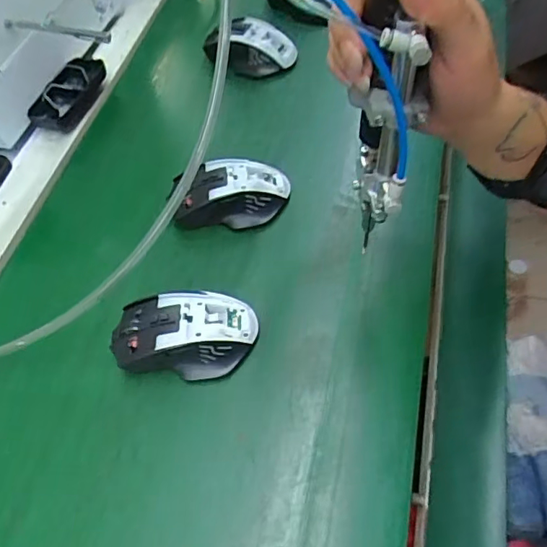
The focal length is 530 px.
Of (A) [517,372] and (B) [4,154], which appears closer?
(A) [517,372]

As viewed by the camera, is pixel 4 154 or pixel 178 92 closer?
pixel 4 154

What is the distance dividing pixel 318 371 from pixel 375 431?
0.206 ft

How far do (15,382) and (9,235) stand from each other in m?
0.166

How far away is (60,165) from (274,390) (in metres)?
0.380

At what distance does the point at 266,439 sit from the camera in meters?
0.394

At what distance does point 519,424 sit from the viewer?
1.579ft

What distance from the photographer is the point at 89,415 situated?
41.9 cm

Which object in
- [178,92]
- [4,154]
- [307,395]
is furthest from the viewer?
[178,92]

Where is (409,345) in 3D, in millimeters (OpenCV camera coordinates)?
(113, 60, 438)

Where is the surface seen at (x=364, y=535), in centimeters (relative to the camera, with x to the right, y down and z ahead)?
(6.0, 17.5, 35.1)

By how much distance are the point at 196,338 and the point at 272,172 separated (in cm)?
20.4

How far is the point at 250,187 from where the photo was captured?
0.491 meters

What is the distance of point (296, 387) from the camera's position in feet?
1.352

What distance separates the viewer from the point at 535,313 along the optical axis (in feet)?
4.043

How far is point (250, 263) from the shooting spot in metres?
0.476

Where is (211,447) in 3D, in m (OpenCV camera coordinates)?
(-0.046, 0.131, 0.395)

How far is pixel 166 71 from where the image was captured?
67.5cm

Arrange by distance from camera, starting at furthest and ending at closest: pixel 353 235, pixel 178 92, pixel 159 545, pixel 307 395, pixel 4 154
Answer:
pixel 178 92
pixel 4 154
pixel 353 235
pixel 307 395
pixel 159 545

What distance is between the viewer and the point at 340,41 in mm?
276

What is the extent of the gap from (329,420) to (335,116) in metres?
0.355

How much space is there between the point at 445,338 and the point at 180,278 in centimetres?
22.8

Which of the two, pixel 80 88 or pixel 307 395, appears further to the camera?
pixel 80 88
